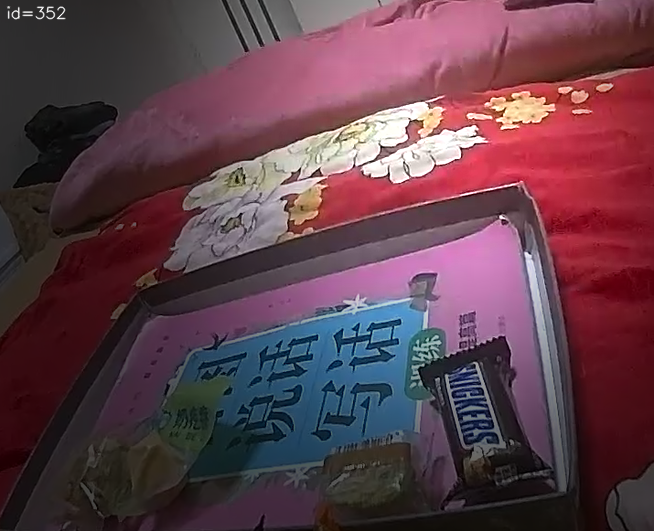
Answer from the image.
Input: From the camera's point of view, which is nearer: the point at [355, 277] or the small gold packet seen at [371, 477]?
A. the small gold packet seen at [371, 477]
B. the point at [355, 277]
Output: A
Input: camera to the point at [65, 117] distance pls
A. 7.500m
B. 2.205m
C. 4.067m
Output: B
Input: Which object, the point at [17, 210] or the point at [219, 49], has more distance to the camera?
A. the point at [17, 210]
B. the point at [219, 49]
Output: B
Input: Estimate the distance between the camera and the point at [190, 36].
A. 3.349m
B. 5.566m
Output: A
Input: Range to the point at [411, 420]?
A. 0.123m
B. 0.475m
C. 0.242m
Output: C
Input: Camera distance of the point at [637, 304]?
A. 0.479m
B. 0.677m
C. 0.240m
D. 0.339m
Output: C
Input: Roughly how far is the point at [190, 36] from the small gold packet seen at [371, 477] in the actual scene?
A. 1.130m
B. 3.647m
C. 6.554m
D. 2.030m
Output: B
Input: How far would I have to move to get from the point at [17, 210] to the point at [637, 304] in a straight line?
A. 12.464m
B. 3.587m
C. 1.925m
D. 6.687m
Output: C
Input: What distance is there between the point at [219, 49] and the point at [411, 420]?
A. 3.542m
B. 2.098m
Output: A
